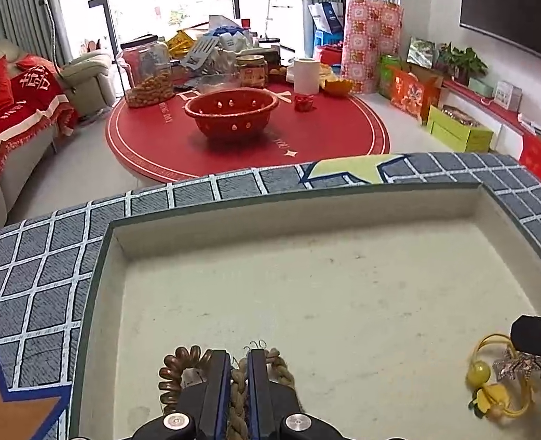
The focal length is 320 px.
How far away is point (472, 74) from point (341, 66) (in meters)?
0.99

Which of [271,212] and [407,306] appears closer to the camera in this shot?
[407,306]

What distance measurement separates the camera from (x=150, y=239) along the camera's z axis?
0.662 feet

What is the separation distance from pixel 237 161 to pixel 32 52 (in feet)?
9.78

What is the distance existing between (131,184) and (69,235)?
1.22m

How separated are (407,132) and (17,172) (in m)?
2.08

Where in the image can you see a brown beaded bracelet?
[177, 371]

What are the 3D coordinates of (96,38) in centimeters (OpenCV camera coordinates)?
(-217.3, -254.7, 333.0)

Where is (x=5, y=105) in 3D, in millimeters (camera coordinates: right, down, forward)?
(-1426, -734, 1262)

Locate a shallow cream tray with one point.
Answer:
(112, 254)

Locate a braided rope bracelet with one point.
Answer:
(240, 405)

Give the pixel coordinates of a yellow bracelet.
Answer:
(497, 389)

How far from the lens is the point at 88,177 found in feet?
4.75

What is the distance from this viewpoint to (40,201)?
1.31 meters

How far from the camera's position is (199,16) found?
3701mm

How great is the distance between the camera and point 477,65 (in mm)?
1642

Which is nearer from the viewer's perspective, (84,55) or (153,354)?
(153,354)

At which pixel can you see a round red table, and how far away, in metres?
(247, 140), 0.617 metres

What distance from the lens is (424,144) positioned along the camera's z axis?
1666mm

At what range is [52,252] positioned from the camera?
226 millimetres

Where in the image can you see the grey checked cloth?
(18, 280)

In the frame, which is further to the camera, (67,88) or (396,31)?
(396,31)

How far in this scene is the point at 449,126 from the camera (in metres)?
1.59
